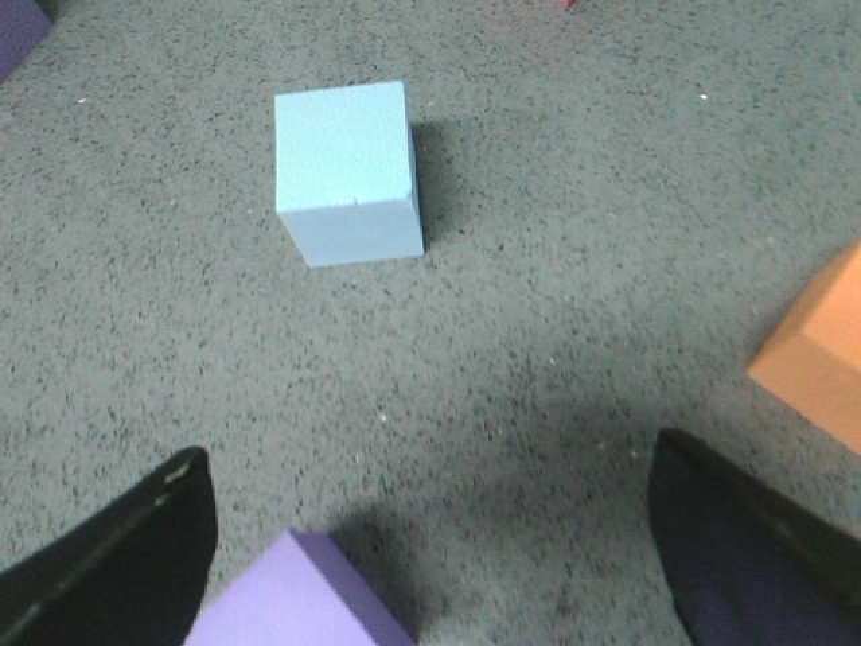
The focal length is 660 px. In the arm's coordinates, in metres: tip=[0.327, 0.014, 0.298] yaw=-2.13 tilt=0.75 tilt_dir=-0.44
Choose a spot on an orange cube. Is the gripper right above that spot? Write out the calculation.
Orange cube: pixel (809, 364)
Where the gripper would land: (489, 542)
Error right in the picture: about 0.127 m
Error up in the picture: about 0.061 m
Picture right, in the arm's axes = (cos(yaw), sin(yaw)) = (cos(-2.13), sin(-2.13)) = (-0.531, -0.848)
Picture up, in the arm's axes = (-sin(yaw), cos(yaw)) = (0.848, -0.531)
Move = error right * picture right + error up * picture up = 0.127 * (-0.531, -0.848) + 0.061 * (0.848, -0.531) = (-0.016, -0.140) m
New position = tip + move = (0.327, 0.014) + (-0.016, -0.140) = (0.311, -0.126) m
Distance to move = sqrt((-0.016)^2 + (-0.140)^2) = 0.141 m
Lined up (within 0.02 m)? 0.141 >= 0.02, so no
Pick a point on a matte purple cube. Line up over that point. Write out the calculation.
Matte purple cube: pixel (300, 595)
Where the gripper would land: (489, 542)
Error right in the picture: about -0.063 m
Error up in the picture: about -0.020 m
Picture right, in the arm's axes = (cos(yaw), sin(yaw)) = (cos(-2.13), sin(-2.13)) = (-0.531, -0.848)
Picture up, in the arm's axes = (-sin(yaw), cos(yaw)) = (0.848, -0.531)
Move = error right * picture right + error up * picture up = -0.063 * (-0.531, -0.848) + (-0.020) * (0.848, -0.531) = (0.016, 0.064) m
New position = tip + move = (0.327, 0.014) + (0.016, 0.064) = (0.343, 0.078) m
Distance to move = sqrt(0.016^2 + 0.064^2) = 0.066 m
Already lined up (within 0.02 m)? 0.066 >= 0.02, so no
